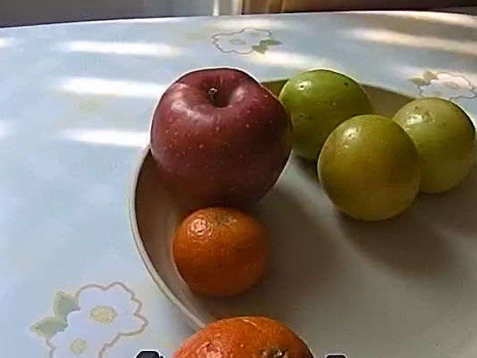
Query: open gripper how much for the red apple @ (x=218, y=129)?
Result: around 5.9 cm
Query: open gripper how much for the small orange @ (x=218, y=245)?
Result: around 3.7 cm
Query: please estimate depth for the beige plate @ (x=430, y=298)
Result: around 28.0 cm
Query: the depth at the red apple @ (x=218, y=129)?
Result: around 26.5 cm
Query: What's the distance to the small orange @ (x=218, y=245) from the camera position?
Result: around 25.3 cm
